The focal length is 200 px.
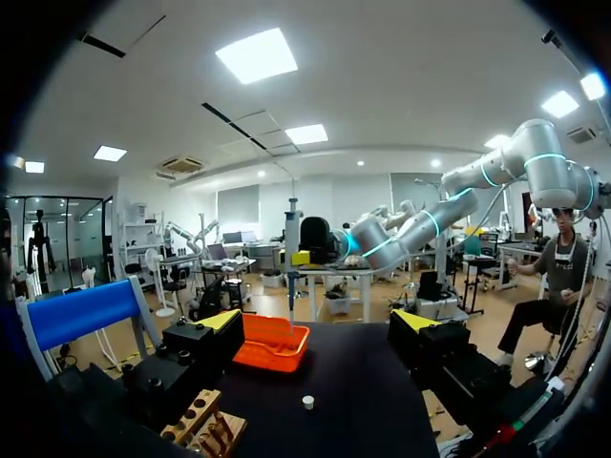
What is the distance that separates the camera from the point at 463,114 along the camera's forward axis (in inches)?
71.52

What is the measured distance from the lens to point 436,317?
1707mm

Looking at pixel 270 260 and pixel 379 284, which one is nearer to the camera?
pixel 379 284

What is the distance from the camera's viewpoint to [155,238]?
3713mm

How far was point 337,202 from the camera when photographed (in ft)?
17.05

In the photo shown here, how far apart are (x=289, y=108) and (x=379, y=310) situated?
112.80 inches

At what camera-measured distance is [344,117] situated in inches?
95.49

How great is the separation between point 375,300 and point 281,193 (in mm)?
3918

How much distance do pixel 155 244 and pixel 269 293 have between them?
10.019ft

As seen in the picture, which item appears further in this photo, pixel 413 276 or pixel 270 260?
pixel 270 260

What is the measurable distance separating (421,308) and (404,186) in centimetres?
395.4

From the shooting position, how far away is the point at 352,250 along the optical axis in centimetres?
60.8

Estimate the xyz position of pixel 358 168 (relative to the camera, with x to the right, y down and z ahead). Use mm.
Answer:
(1061, -1698, 4611)

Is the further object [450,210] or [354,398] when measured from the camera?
[450,210]

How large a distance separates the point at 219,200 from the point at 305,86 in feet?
17.21

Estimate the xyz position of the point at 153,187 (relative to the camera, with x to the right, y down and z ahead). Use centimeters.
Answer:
(-409.4, -130.3, 381.9)

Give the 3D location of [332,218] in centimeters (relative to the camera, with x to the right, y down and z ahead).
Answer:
(47.3, -51.1, 523.2)

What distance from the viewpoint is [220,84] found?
1.44 metres

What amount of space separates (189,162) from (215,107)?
1970 mm

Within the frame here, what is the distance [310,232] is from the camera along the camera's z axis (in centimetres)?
47.6

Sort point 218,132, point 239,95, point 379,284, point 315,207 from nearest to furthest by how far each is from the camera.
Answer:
1. point 239,95
2. point 218,132
3. point 379,284
4. point 315,207

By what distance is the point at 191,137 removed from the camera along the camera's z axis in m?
2.41

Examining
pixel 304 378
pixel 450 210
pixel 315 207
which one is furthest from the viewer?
pixel 315 207
